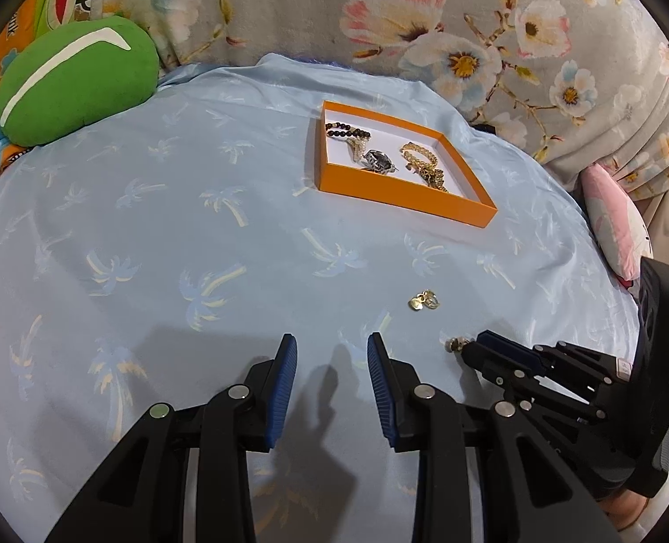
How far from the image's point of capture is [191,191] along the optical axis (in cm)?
20.6

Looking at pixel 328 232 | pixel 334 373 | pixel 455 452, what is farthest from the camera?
pixel 328 232

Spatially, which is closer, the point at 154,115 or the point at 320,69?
the point at 154,115

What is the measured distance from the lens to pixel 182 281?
0.153 meters

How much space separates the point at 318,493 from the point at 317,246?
163 mm

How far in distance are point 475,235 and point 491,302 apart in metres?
0.094

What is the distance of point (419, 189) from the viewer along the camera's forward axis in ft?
0.820

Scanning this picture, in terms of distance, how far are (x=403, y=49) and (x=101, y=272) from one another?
1.897 ft

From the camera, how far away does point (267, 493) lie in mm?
94

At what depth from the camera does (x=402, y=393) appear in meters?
0.080

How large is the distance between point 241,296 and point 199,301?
27 millimetres

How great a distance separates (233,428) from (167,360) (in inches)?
3.40

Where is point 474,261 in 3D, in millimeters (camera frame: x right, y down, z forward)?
(139, -10, 245)

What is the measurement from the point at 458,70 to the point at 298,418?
0.621 m

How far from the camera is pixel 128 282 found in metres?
0.139

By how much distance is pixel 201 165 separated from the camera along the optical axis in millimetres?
232

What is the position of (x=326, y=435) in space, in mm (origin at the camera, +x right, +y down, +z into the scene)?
(-4, 84, 121)

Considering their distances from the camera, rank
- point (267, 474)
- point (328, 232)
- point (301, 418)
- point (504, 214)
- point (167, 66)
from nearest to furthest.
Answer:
point (267, 474) < point (301, 418) < point (328, 232) < point (504, 214) < point (167, 66)

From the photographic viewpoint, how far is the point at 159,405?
66 mm

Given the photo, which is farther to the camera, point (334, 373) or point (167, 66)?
point (167, 66)

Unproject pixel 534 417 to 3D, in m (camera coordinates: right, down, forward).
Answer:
(0.096, 0.070, 0.089)

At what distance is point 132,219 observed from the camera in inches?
6.72

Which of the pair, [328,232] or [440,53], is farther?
[440,53]
